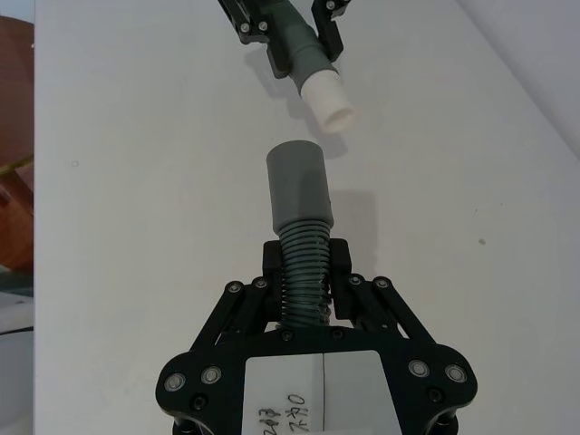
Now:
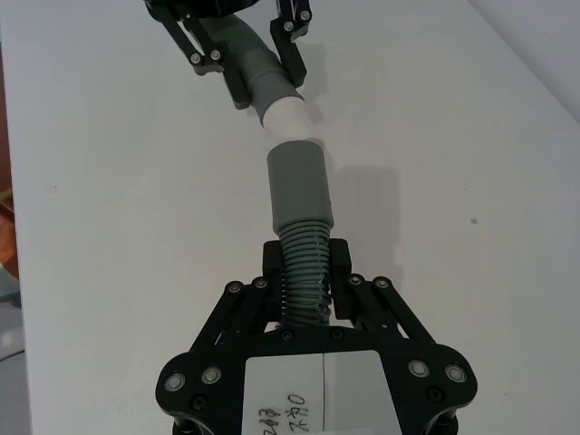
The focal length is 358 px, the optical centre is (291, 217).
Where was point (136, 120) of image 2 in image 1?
[168, 109]
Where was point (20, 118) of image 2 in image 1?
[53, 94]
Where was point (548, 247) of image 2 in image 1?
[558, 275]
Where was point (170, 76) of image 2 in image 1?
[206, 72]
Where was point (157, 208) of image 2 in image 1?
[183, 197]
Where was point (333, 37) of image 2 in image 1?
[365, 56]
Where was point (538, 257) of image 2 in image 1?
[548, 284]
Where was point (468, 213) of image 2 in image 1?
[484, 235]
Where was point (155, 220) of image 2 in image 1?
[180, 208]
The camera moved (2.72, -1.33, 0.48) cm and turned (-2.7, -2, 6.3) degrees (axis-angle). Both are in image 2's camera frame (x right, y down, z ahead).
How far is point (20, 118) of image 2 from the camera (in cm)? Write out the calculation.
Same point in image 1: (53, 94)
Lens distortion: small
With the camera's turn undone = (53, 94) rotated by (2.7, 2, -6.3) degrees = (54, 104)
Shift in x = 54 - 20 = 34 px
Pixels from centre = 54 - 291 = -237 px
Depth = (focal length · move right - pixels from centre · move ahead) / shift = (358 · 2.72 - (-237) · 0.48) / 34 = (973.76 - (-113.76)) / 34 = 1087.52 / 34 = 32.0 cm
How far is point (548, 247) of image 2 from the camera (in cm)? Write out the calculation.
Same point in image 1: (558, 275)
Lens distortion: small
With the camera's turn undone = (558, 275) rotated by (2.7, 2, -6.3) degrees = (581, 228)
Shift in x = 581 - 548 = 33 px
Pixels from centre = 581 - 291 = 290 px
Depth = (focal length · move right - pixels from centre · move ahead) / shift = (358 · 2.72 - 290 · 0.48) / 33 = (973.76 - 139.2) / 33 = 834.56 / 33 = 25.3 cm
